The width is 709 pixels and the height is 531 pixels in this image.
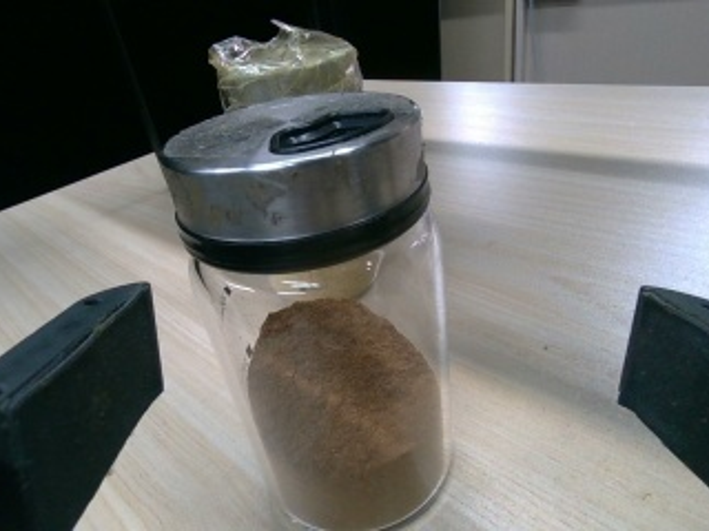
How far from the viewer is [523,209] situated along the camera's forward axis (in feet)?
0.93

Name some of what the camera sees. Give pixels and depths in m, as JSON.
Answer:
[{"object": "shaker", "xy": [326, 310], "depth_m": 0.095}, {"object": "table", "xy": [592, 222], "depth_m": 0.258}, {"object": "gold-topped jar", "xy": [289, 58], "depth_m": 0.171}]

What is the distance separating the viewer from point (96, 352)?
2.78 inches

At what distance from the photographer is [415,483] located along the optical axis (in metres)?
0.13

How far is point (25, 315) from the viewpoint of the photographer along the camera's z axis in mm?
263

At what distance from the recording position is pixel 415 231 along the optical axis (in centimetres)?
9.9

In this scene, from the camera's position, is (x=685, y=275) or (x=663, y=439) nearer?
(x=663, y=439)

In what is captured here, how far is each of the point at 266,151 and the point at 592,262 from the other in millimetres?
193

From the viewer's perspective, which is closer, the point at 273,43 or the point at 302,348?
the point at 302,348

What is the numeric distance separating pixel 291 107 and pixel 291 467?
0.09m

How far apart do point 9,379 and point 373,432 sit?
7.8 cm

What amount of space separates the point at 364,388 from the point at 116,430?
2.01 inches

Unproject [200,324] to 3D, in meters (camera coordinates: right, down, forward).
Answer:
(-0.075, 0.029, 0.232)

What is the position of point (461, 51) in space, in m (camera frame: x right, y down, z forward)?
(0.393, -0.786, 1.773)

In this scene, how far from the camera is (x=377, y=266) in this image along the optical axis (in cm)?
9.4

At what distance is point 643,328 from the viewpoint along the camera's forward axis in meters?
0.09

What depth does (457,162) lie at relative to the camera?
1.178 ft

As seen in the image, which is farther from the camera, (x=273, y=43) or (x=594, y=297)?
(x=594, y=297)
